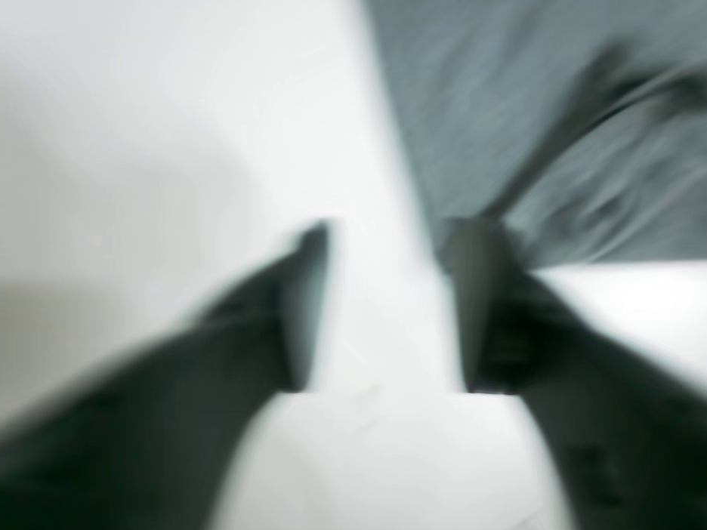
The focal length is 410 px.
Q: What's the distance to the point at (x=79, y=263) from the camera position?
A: Somewhere near 0.250 m.
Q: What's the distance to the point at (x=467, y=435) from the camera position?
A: Somewhere near 0.231 m.
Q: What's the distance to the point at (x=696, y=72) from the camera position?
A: Somewhere near 0.260 m.
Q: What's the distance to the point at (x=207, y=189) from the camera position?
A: Somewhere near 0.254 m.
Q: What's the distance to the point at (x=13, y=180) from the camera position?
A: Somewhere near 0.257 m.
